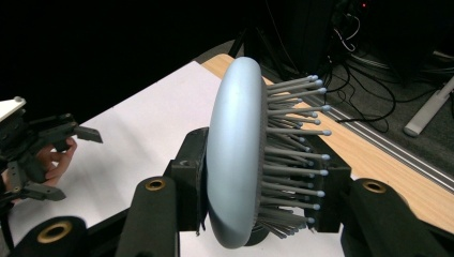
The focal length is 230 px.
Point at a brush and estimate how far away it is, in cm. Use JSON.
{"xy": [247, 206], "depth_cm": 7.0}
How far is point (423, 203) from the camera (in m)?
0.383
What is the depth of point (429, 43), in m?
1.101
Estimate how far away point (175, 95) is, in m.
0.567
